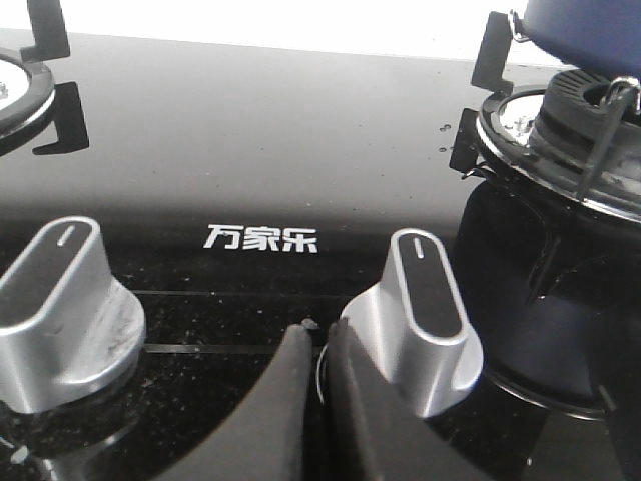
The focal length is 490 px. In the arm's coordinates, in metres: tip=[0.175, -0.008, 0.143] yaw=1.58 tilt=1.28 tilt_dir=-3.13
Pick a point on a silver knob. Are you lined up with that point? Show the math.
Silver knob: pixel (72, 325)
Going straight down, the gripper lands at: (314, 442)
Gap right in the image ≈ -0.062 m
Gap up in the image ≈ 0.010 m
Image right, in the arm's axes = (cos(yaw), sin(yaw)) = (cos(1.58), sin(1.58)) = (-0.009, 1.000)
Image up, in the arm's axes = (-sin(yaw), cos(yaw)) = (-1.000, -0.009)
Move = gap right · image right + gap up · image up = -0.062 · (-0.009, 1.000) + 0.010 · (-1.000, -0.009) = (-0.009, -0.062) m
New position = tip + move = (0.175, -0.008) + (-0.009, -0.062) = (0.166, -0.070) m
Distance to move = √((-0.009)² + (-0.062)²) = 0.063 m
Lined up (within 0.02 m)? 0.063 ≥ 0.02, so no
